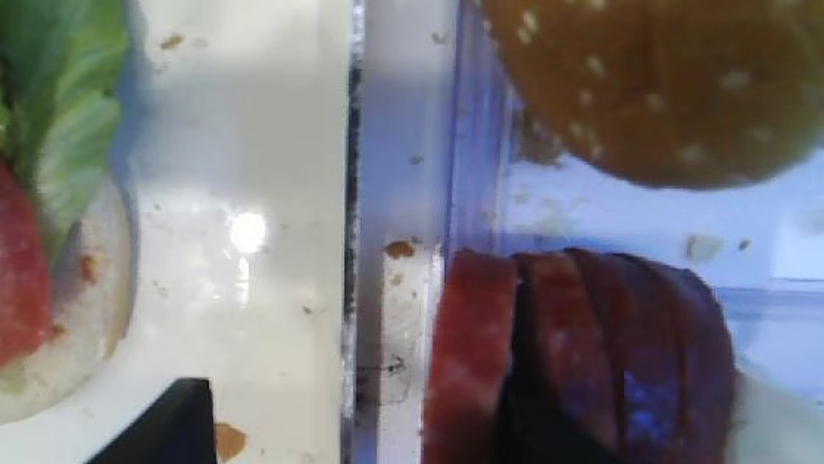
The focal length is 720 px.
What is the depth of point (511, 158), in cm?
16.4
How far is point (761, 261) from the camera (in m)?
0.168
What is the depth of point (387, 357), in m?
0.181
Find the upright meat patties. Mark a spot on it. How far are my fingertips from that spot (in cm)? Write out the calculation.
Where the fingertips would meet: at (355, 436), depth: about 11.9 cm
Upright meat patties: at (470, 408), depth: about 11.2 cm
Ahead = object depth - fingertip depth = 11.2 - 11.9 = -0.7 cm
Right of the fingertips: about 1.8 cm
Down from the fingertips: about -0.6 cm
Distance = sqrt(ahead^2 + right^2 + down^2) = sqrt((-0.7)^2 + 1.8^2 + (-0.6)^2) = 2.0 cm
